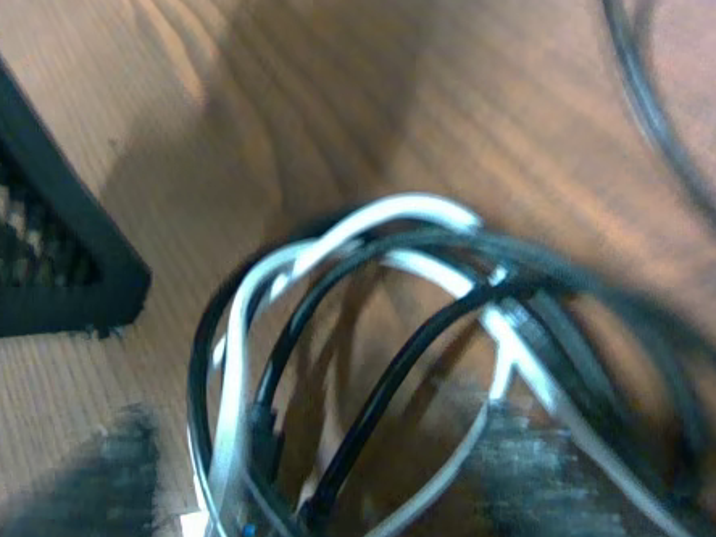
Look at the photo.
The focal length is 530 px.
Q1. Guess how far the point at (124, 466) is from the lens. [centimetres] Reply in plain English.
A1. 7.5 cm, roughly.

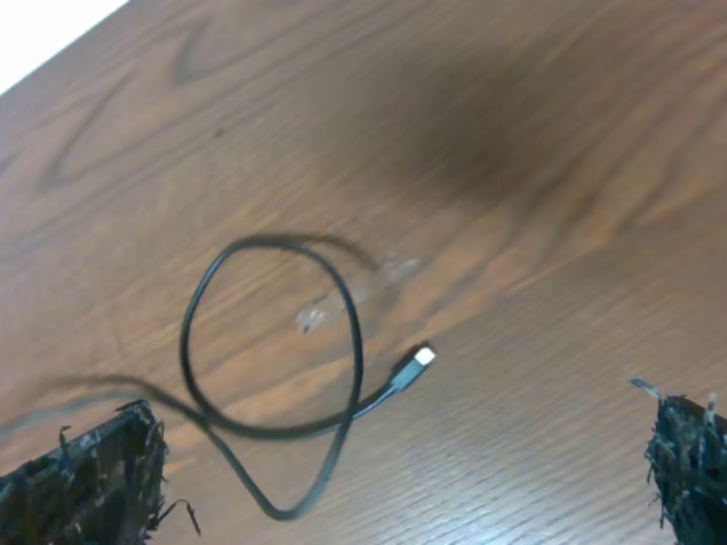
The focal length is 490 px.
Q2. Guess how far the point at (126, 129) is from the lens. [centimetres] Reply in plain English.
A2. 38.0 cm, roughly.

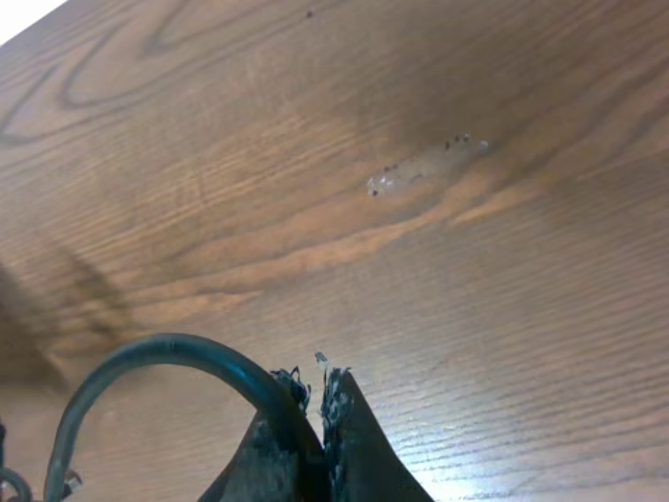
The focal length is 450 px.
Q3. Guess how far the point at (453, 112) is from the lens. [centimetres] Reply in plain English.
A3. 30.5 cm, roughly.

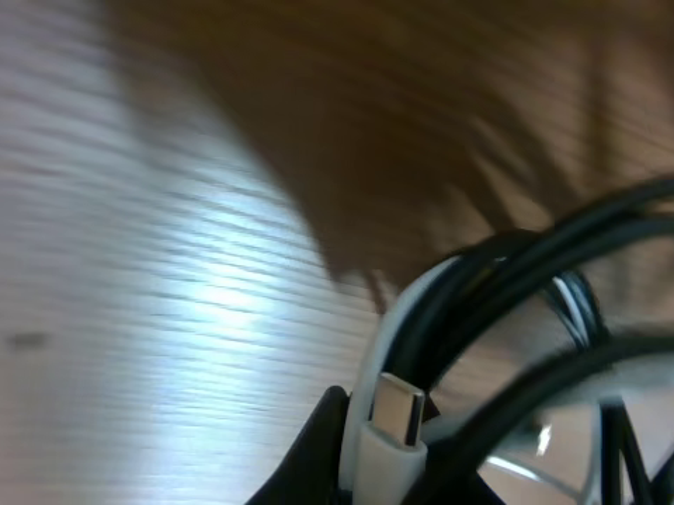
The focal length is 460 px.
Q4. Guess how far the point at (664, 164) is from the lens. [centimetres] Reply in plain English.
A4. 9.5 cm, roughly.

